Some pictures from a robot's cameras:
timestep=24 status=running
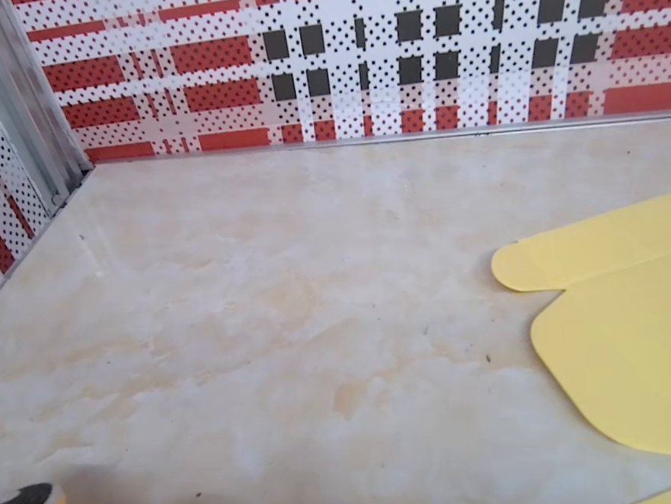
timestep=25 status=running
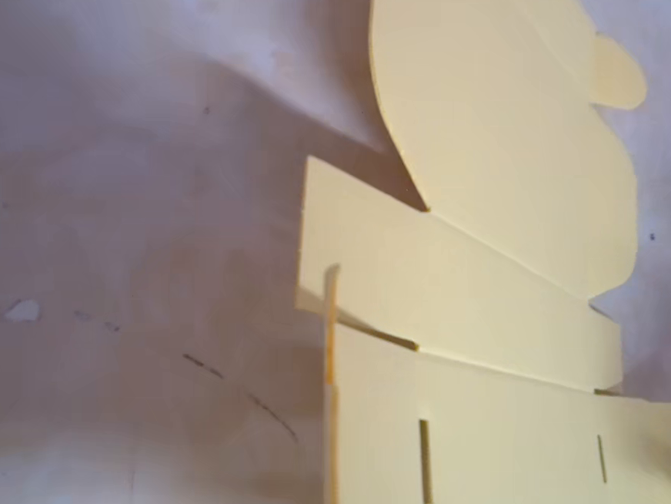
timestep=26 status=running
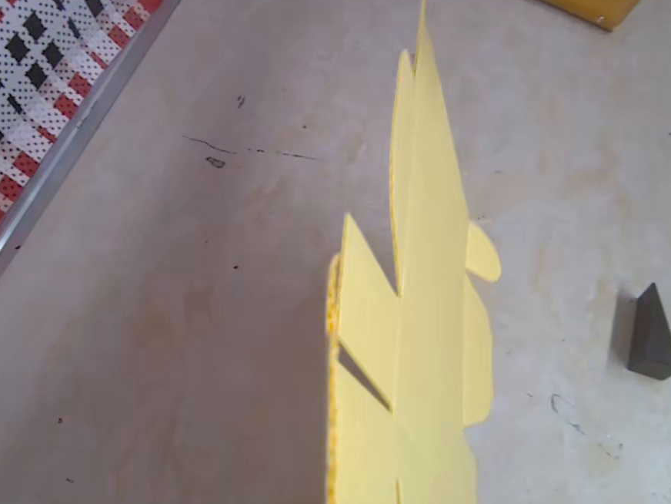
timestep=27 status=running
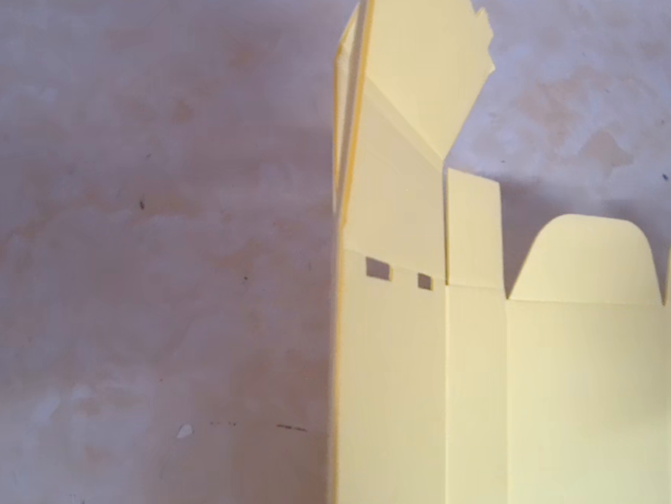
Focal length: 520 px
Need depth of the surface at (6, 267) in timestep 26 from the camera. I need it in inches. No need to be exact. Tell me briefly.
19 inches from the camera.
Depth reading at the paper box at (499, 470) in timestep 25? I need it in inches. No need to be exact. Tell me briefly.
About 7 inches from the camera.
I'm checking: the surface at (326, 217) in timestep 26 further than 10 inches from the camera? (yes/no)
yes
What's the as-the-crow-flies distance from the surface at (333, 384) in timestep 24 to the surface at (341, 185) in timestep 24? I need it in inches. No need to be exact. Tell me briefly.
Approximately 7 inches.
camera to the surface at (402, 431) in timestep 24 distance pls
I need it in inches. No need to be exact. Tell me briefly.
Maybe 9 inches.
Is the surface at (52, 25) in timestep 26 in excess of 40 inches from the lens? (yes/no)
no
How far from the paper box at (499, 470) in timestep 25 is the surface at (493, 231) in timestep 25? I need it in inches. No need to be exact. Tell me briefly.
approx 3 inches
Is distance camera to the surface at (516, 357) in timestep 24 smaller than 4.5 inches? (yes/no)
no
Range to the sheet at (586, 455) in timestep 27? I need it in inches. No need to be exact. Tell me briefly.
Looks like 10 inches.
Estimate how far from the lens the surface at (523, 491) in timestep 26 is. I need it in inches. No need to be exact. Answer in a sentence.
That's 14 inches.
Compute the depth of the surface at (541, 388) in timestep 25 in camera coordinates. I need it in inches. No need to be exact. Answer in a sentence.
I'd say 8 inches.
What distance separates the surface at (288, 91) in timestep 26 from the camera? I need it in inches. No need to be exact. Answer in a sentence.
It's roughly 22 inches from the lens.
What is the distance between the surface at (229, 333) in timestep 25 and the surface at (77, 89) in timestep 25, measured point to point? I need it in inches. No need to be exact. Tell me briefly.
Just about 3 inches.
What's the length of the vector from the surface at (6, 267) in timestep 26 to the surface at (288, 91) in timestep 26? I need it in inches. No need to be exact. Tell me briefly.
Looks like 13 inches.
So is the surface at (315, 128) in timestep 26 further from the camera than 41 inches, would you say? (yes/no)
no
